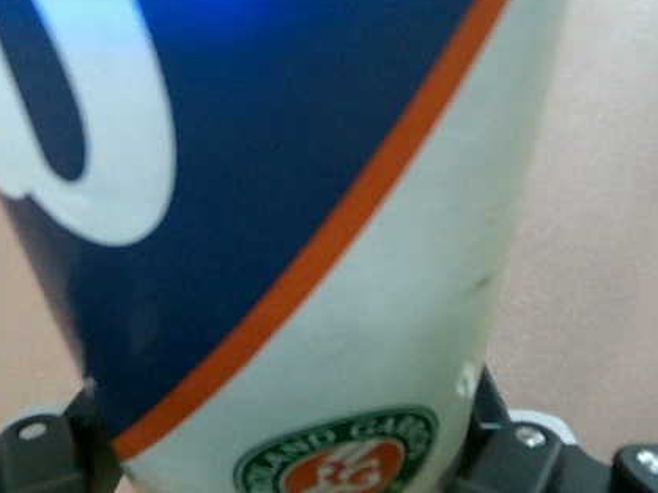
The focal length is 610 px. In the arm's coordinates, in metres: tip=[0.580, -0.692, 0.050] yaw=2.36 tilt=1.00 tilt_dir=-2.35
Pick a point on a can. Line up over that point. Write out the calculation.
Can: pixel (303, 90)
Where the gripper would land: (310, 484)
Error right in the picture ≈ 0.009 m
Error up in the picture ≈ -0.049 m (measured parallel to the ground, though from here the point appears above the landing spot)
Picture right, in the arm's axes = (cos(yaw), sin(yaw)) = (cos(2.36), sin(2.36)) = (-0.710, 0.704)
Picture up, in the arm's axes = (-sin(yaw), cos(yaw)) = (-0.704, -0.710)
Move = error right · picture right + error up · picture up = 0.009 · (-0.710, 0.704) + (-0.049) · (-0.704, -0.710) = (0.028, 0.041) m
Goal = tip + move = (0.580, -0.692) + (0.028, 0.041) = (0.608, -0.651) m
Distance to move = √(0.028² + 0.041²) = 0.050 m
Lined up before moving (within 0.02 m)? 0.050 ≥ 0.02, so no
